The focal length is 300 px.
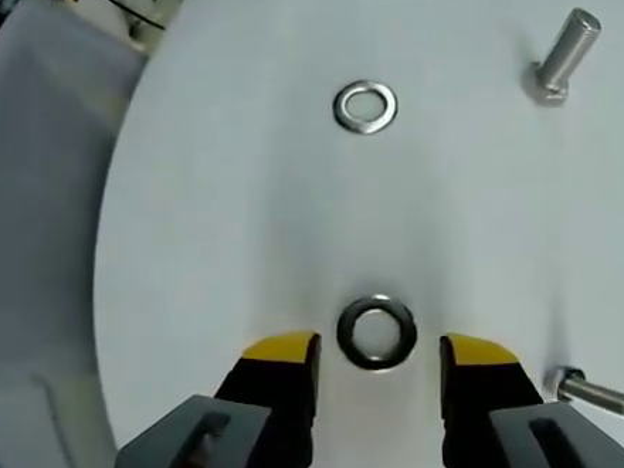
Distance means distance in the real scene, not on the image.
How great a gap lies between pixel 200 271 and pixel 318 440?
103mm

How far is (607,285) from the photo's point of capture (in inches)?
3.98

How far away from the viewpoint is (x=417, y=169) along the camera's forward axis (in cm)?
13.8

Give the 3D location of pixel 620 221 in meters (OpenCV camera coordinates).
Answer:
(0.175, -0.002, 0.105)

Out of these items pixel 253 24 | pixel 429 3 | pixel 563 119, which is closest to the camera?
pixel 563 119

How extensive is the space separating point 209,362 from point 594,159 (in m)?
0.247

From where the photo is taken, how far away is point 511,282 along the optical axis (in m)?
0.117

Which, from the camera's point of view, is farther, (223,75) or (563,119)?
(223,75)

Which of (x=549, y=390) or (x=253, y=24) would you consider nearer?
(x=549, y=390)

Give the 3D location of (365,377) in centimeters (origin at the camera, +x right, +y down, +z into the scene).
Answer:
(2.1, 6.5, 12.4)

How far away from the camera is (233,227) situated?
152 millimetres

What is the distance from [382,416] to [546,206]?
13.2cm

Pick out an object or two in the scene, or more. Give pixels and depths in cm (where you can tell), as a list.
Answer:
- large upright bolt (563,54): 9.4 cm
- small bolt (594,393)

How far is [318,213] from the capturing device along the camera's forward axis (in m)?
0.144

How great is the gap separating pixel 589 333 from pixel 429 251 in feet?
0.338

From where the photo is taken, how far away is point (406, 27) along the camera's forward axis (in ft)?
0.523

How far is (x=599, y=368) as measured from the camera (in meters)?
0.093

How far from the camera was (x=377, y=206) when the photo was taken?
5.45 inches
